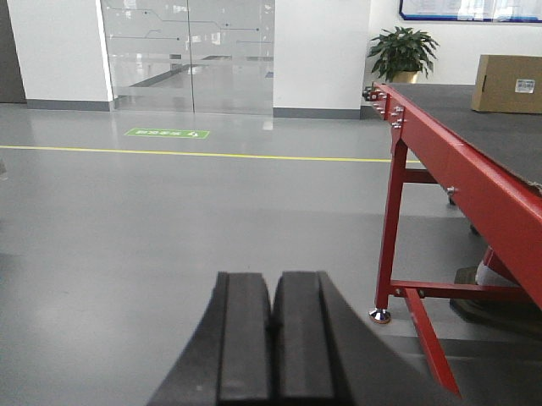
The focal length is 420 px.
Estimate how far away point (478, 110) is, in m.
1.199
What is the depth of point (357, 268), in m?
1.782
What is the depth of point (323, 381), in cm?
8.2
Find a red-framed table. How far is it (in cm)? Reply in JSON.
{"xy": [440, 144], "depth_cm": 93.3}
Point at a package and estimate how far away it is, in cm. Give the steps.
Position in the image: (508, 83)
Endpoints: (506, 112), (507, 55)
Size in the image = sqrt((507 - 506)^2 + (112 - 55)^2) = 57 px
Real size ≈ 15.4 cm
Distance from the camera = focal length * real size / size in the image = 420 * 15.4 / 57 = 113.5 cm
